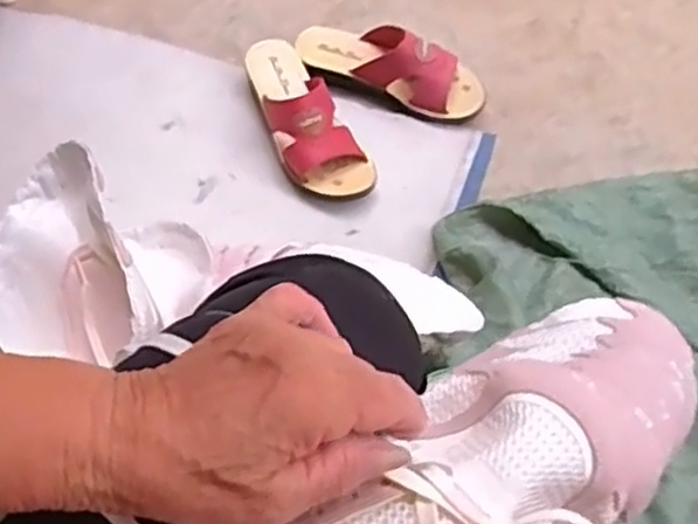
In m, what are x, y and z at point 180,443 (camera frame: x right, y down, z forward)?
(-0.056, 0.060, 0.267)

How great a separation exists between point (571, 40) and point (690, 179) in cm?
24.4

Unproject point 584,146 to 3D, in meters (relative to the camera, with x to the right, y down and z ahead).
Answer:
(0.272, -0.134, 0.985)

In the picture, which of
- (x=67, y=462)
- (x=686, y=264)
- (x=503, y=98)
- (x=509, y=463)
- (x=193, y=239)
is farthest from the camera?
(x=503, y=98)

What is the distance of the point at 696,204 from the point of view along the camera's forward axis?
91.7cm

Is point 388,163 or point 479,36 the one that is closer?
point 388,163

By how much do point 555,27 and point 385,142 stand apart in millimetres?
293

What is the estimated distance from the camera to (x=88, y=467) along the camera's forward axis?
264 mm

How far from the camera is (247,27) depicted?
105.4cm

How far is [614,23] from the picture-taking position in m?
1.070

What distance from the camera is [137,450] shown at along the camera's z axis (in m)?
0.266

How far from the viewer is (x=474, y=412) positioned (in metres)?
0.366

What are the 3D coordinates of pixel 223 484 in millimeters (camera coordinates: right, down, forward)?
(-41, 74, 268)

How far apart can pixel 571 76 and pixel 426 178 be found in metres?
0.252

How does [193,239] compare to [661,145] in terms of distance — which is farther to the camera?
[661,145]

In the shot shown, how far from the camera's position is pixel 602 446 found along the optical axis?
13.44 inches

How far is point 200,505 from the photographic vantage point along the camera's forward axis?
27.2 cm

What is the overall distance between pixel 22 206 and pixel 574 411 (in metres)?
0.400

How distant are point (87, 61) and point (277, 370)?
0.815 meters

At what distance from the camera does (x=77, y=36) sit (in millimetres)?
1005

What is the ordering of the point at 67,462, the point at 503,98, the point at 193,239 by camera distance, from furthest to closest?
the point at 503,98, the point at 193,239, the point at 67,462

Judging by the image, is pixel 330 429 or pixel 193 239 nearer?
pixel 330 429

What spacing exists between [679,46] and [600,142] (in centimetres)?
18.2
